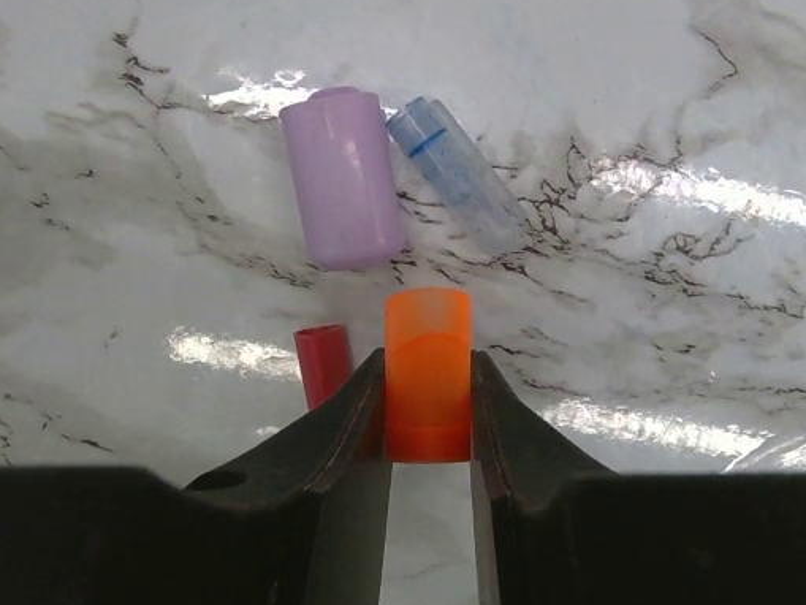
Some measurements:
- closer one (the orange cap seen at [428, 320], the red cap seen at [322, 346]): The orange cap
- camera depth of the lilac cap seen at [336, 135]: 6 inches
